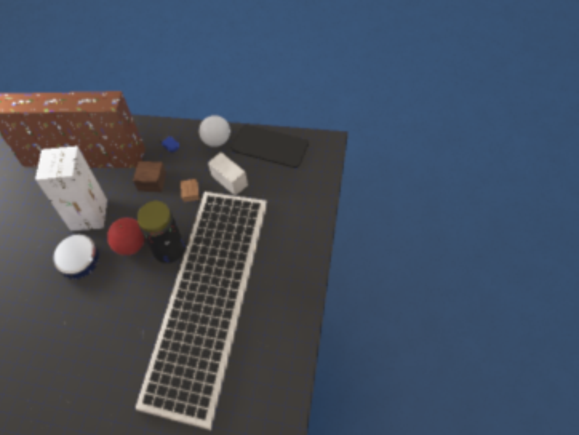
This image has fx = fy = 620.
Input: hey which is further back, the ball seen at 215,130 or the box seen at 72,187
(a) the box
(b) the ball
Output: (b)
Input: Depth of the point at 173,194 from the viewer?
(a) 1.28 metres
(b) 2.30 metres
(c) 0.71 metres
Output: (a)
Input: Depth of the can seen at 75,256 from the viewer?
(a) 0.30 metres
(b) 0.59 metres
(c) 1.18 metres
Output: (c)
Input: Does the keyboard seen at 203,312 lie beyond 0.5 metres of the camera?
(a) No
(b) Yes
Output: (b)
